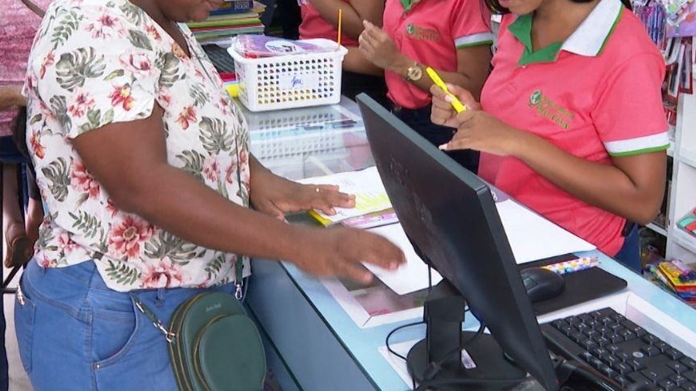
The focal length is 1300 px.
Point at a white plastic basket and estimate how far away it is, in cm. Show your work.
Position in the image: (291, 79)
Opposite edges: (238, 85), (340, 71)
Span in the image = √((340 − 238)² + (85 − 71)²) = 103 px
True span ≈ 25.8 cm
Depth = focal length × true span / span in the image = 1300 × 25.8 / 103 = 325.6 cm
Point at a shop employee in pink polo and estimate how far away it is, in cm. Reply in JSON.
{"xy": [564, 70], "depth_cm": 263.2}
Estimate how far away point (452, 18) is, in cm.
326.4
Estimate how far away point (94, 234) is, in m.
2.21
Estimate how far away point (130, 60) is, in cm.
212.4
